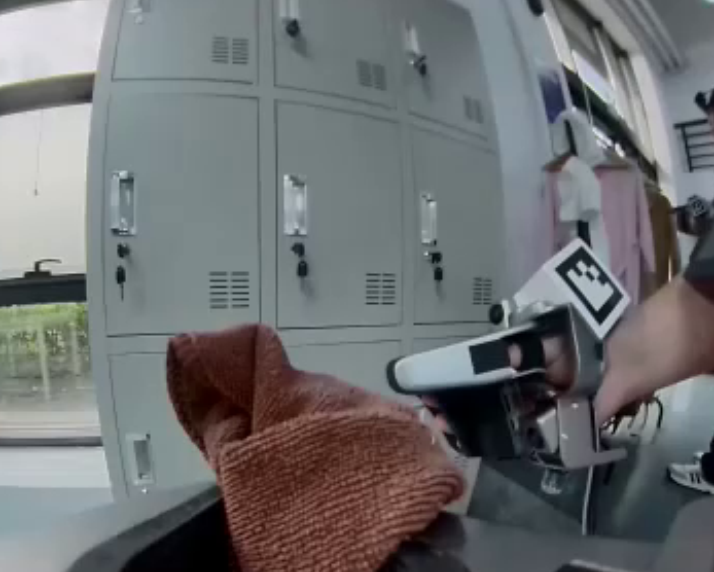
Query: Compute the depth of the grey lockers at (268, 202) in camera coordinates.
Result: 50.6 cm or so.
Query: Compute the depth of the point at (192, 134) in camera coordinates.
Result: 44.5 cm or so.
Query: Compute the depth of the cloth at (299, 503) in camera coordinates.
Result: 6.2 cm or so.
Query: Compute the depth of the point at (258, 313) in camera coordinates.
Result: 49.5 cm or so.
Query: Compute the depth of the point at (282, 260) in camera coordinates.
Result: 51.7 cm or so.
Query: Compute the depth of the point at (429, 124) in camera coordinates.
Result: 67.1 cm or so.
